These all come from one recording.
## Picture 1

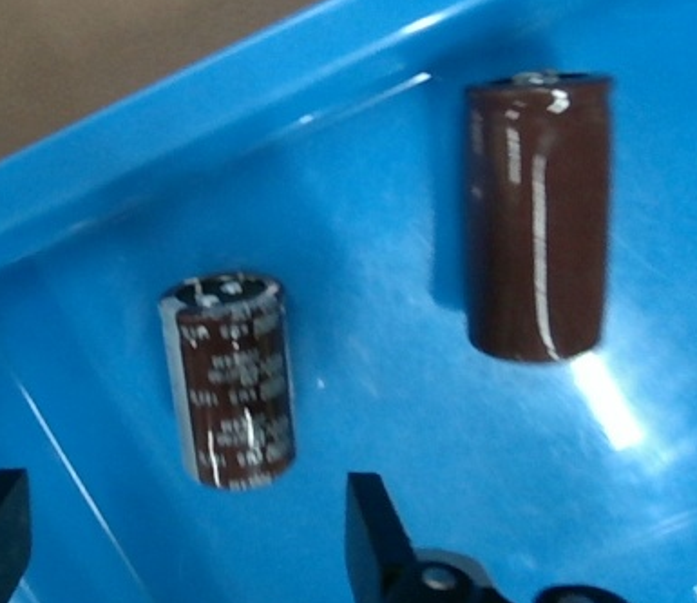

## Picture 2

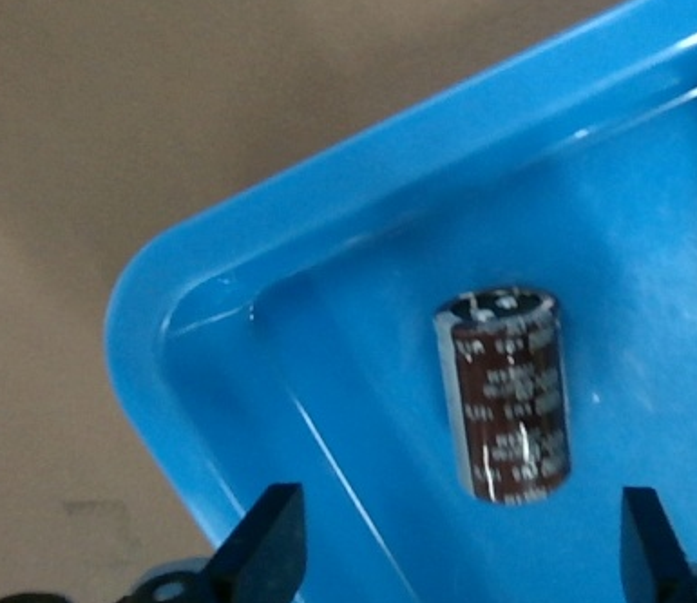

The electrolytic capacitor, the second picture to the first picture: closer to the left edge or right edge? left edge
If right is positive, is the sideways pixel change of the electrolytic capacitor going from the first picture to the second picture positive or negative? positive
